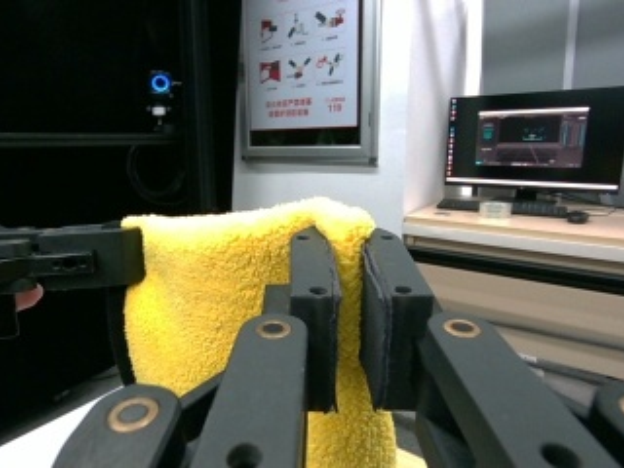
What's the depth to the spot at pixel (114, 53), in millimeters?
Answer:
The depth is 1413 mm.
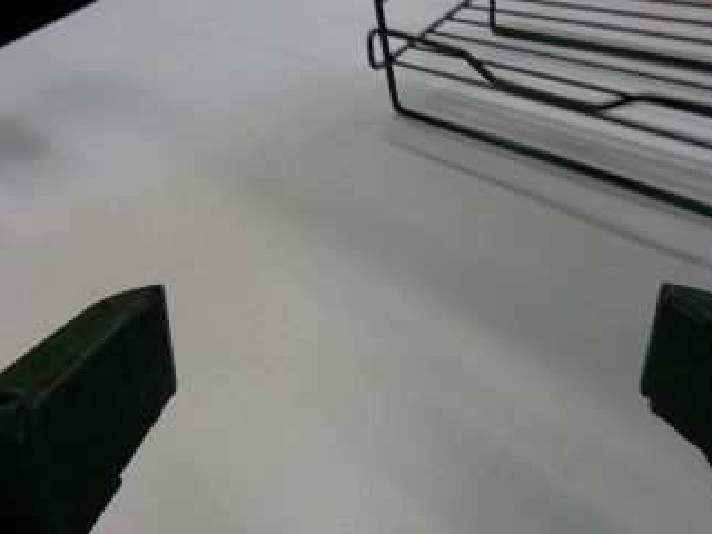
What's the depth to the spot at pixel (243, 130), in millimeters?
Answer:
The depth is 309 mm.
